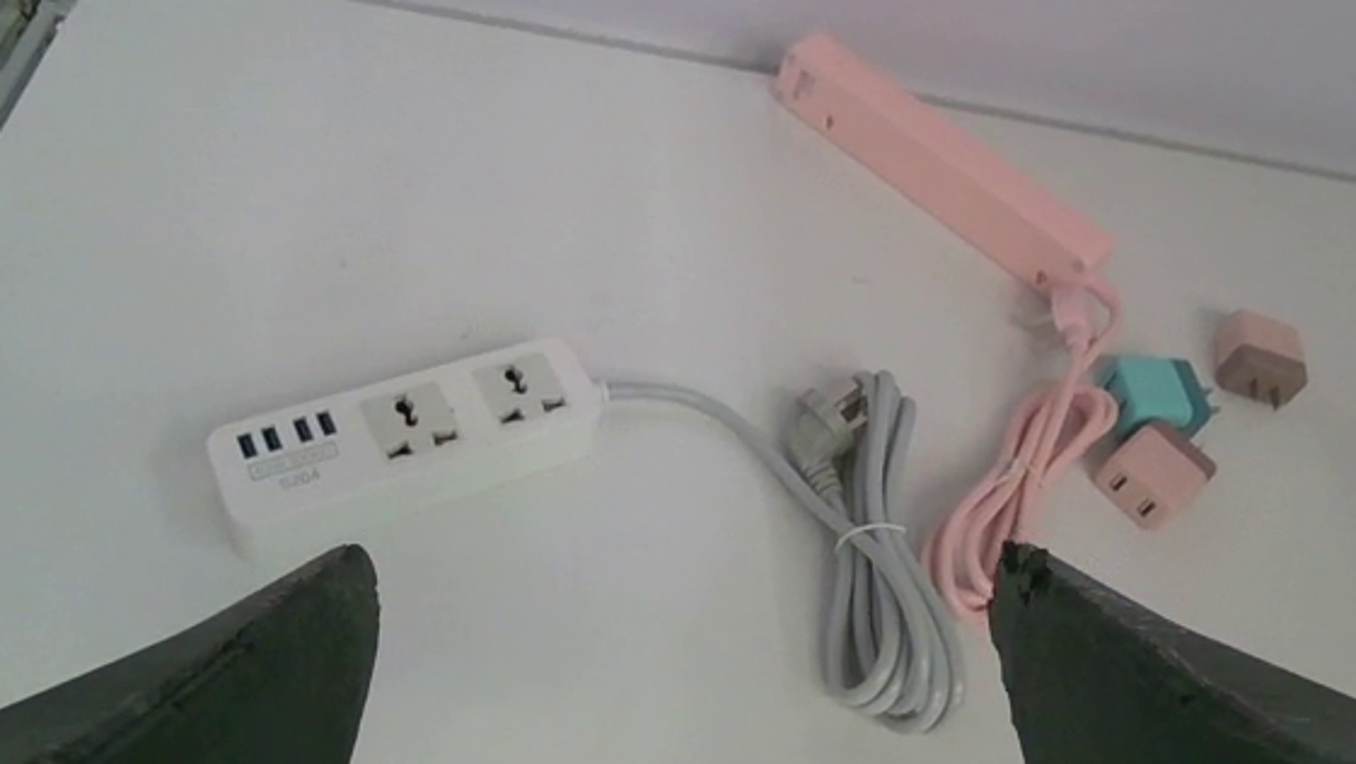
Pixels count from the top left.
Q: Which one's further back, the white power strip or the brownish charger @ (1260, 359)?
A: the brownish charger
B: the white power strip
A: A
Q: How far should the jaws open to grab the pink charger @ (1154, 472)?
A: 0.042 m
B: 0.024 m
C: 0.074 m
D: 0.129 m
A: A
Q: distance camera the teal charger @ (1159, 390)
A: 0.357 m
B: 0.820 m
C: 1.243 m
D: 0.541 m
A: D
